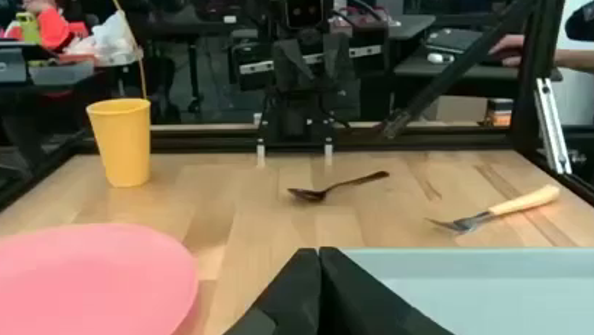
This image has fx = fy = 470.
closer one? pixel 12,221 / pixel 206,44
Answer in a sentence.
Of pixel 12,221 and pixel 206,44, the camera is closer to pixel 12,221.
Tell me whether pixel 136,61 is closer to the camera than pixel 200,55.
yes
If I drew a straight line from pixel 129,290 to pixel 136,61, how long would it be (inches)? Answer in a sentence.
The distance separating pixel 129,290 and pixel 136,61 is roughly 88.7 inches.
